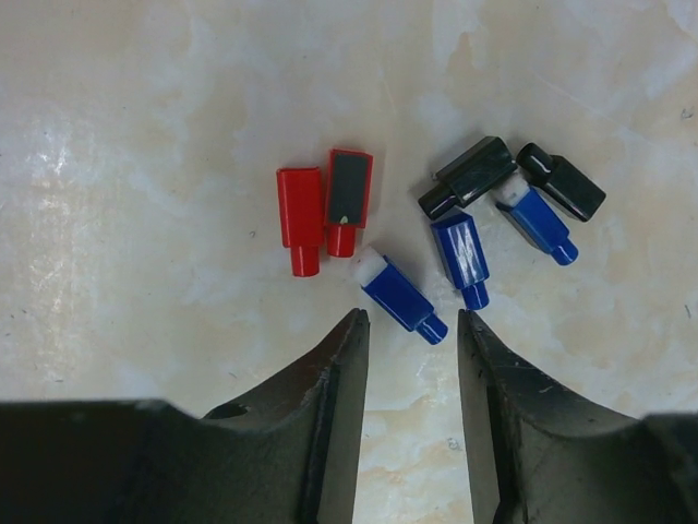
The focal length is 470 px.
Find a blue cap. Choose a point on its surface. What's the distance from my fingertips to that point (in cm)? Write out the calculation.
Where the fingertips would meet: at (412, 323), depth ≈ 14.9 cm
Blue cap: at (454, 229), depth ≈ 15.6 cm
Ahead = object depth − fingertip depth = 15.6 − 14.9 = 0.7 cm
Right of the fingertips ≈ 1.4 cm
Down from the fingertips ≈ -3.0 cm
Straight-line distance = √(ahead² + right² + down²) = √(0.7² + 1.4² + (-3.0)²) = 3.4 cm
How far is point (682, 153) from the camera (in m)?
0.181
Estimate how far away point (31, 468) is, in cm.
3.1
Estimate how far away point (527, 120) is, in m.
0.163
